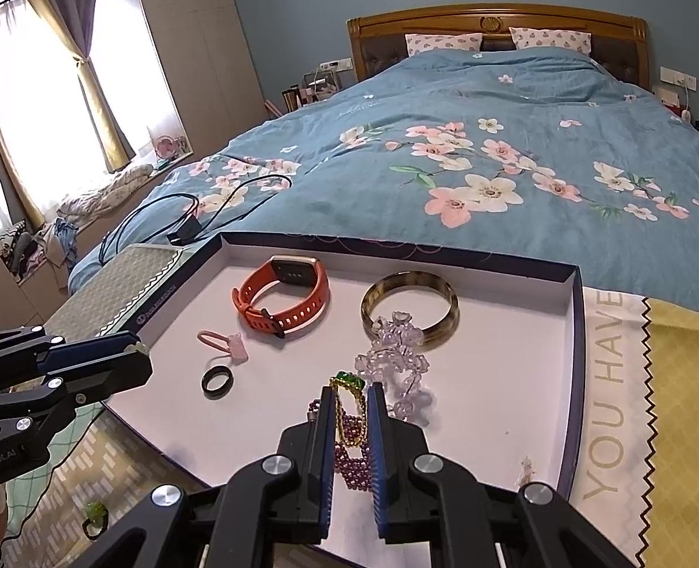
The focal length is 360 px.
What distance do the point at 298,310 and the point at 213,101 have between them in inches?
103.22

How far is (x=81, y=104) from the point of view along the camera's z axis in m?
1.699

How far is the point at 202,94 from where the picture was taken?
215.6 centimetres

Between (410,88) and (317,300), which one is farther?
(410,88)

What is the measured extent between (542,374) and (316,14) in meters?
2.674

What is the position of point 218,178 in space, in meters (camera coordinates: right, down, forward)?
(-0.362, -0.298, 0.924)

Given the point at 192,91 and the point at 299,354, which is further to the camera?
the point at 192,91

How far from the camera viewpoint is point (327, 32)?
80.39 inches

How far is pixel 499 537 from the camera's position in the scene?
2.38 inches

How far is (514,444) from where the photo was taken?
14.5 centimetres

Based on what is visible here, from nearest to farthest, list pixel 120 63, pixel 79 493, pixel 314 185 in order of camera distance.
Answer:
pixel 79 493 → pixel 314 185 → pixel 120 63

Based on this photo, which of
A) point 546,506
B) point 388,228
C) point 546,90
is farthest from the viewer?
point 546,90

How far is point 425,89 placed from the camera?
3.468 feet

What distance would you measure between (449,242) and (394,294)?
0.614ft

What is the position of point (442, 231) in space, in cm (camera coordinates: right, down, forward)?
(11.1, -6.4, 41.5)

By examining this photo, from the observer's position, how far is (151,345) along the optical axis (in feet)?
0.855

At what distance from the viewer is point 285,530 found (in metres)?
0.063

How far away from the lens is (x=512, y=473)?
13.4 cm

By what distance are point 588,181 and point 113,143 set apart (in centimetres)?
260.9

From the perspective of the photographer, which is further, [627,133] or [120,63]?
[120,63]

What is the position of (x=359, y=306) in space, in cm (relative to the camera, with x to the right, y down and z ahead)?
(0.7, 1.5, 24.4)

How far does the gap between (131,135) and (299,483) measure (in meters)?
2.788

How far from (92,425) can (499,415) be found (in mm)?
279
